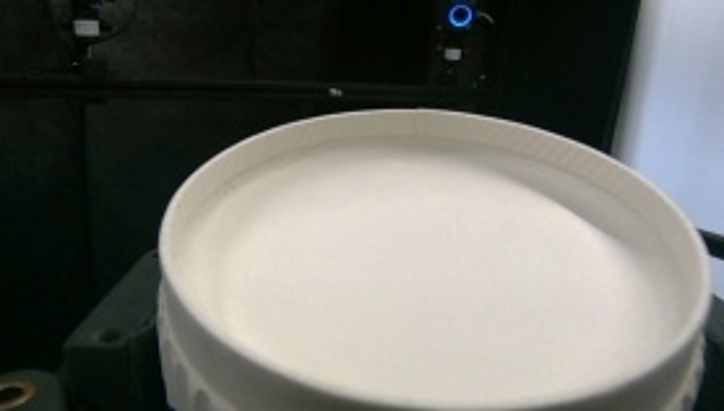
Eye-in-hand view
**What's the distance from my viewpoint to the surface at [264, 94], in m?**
1.238m

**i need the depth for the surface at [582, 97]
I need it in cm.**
150.3cm

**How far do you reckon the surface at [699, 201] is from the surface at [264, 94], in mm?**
1248mm

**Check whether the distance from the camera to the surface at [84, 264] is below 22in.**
no

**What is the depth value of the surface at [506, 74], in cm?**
160.1cm

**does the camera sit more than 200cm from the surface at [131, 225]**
no

